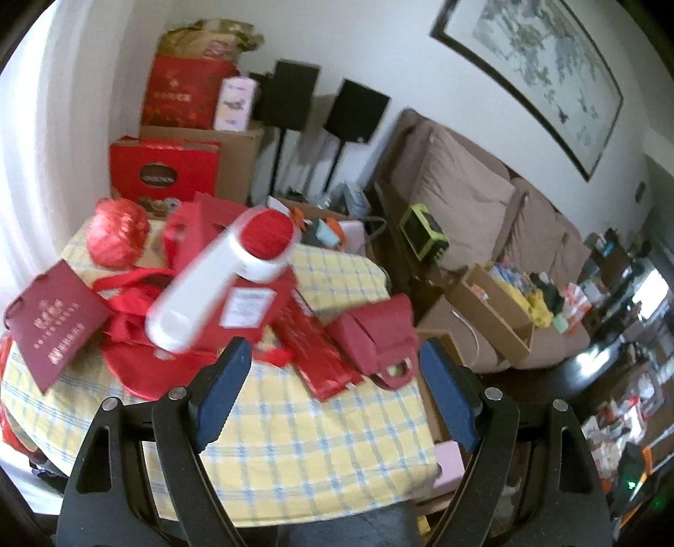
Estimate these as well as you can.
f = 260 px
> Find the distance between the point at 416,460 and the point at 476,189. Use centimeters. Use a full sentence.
From the point at 416,460 to the point at 476,189 it is 99.4 centimeters.
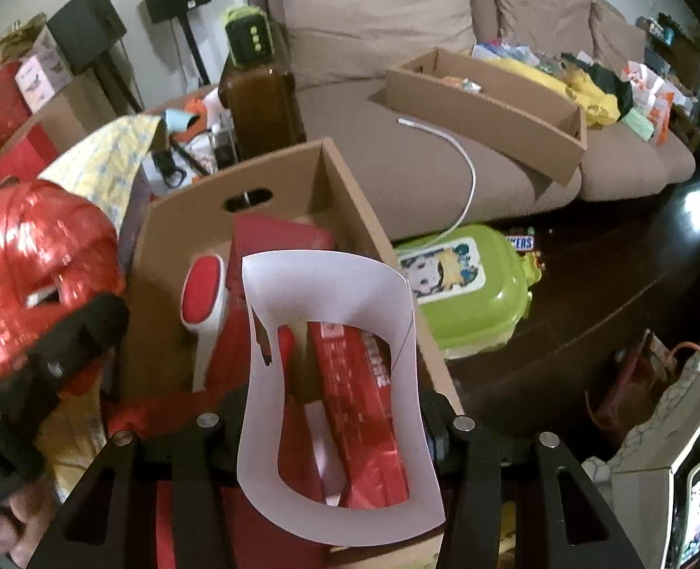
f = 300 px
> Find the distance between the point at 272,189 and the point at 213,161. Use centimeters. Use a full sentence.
From the point at 272,189 to the point at 213,161 it is 21.0 centimeters.
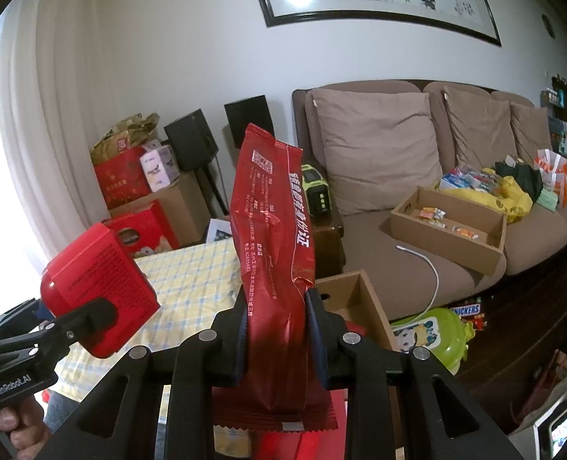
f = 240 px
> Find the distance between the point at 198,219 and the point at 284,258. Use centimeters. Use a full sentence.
From the point at 198,219 to the point at 284,258 it is 92.4 centimeters.
